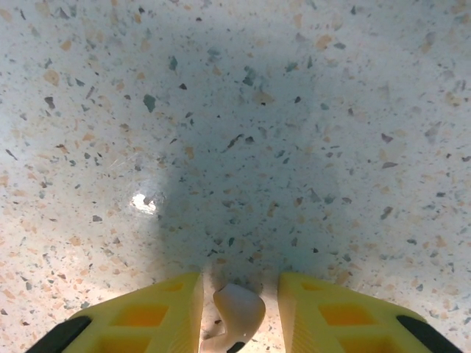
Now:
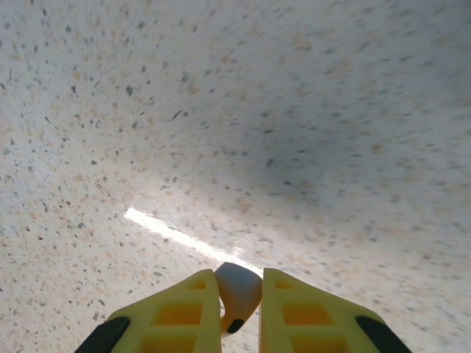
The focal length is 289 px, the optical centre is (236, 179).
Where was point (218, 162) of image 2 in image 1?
[303, 215]
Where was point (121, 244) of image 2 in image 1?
hidden
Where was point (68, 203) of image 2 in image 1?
[62, 276]
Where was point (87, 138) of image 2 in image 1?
[83, 182]
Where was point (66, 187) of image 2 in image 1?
[56, 254]
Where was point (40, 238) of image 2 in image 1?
[24, 324]
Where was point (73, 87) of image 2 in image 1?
[48, 98]
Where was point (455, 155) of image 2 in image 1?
out of view
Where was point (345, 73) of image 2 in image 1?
out of view
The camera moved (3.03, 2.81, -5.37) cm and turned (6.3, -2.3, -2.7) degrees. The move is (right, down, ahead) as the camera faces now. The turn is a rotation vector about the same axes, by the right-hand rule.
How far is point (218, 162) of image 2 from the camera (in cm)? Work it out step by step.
Same point in image 1: (303, 215)
Lens distortion: small
Corrected for the turn = (303, 215) rotated by (-6.3, 2.3, 2.7) degrees = (314, 252)
Shift in x = 314 - 218 = 96 px
Pixels from centre = 314 - 236 = 78 px
Depth = (focal length × move right - pixels from centre × move ahead) / shift = (289 × 3.03 - 78 × (-5.37)) / 96 = (875.67 - (-418.86)) / 96 = 1294.53 / 96 = 13.5 cm
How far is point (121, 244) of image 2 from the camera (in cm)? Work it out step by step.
Same point in image 1: hidden, so can't triangulate
Depth by eye ≈ 14.9 cm
